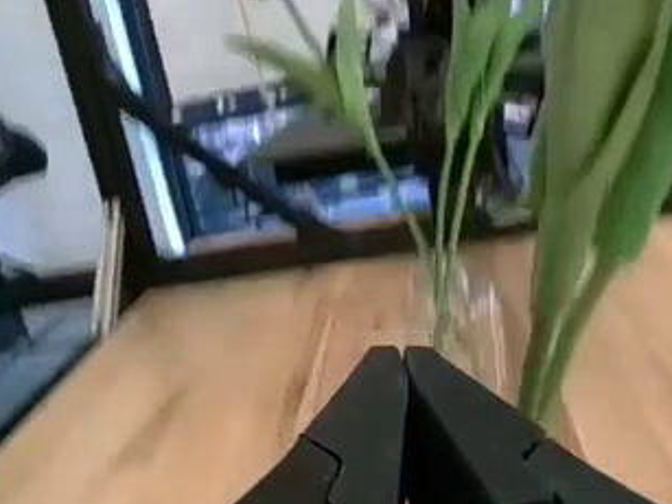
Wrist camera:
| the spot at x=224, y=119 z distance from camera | 330.5 cm. |
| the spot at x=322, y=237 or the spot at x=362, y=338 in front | The spot at x=362, y=338. |
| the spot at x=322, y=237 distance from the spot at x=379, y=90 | 25.0 cm. |
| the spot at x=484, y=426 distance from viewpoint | 7.6 cm. |
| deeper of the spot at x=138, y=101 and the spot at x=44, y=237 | The spot at x=44, y=237. |
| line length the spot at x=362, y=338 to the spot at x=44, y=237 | 343.9 cm. |
